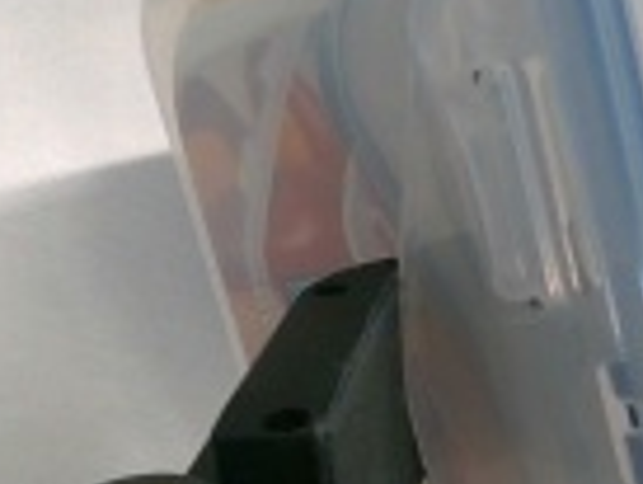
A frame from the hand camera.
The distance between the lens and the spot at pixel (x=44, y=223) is 0.15 m.
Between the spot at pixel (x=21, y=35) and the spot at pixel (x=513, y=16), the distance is 0.10 m.
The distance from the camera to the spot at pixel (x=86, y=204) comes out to 0.16 m.
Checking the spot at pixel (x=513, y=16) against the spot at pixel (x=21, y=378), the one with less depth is the spot at pixel (x=513, y=16).
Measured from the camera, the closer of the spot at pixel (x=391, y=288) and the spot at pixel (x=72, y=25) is the spot at pixel (x=391, y=288).
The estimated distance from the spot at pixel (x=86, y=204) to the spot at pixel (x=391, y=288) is 0.07 m.
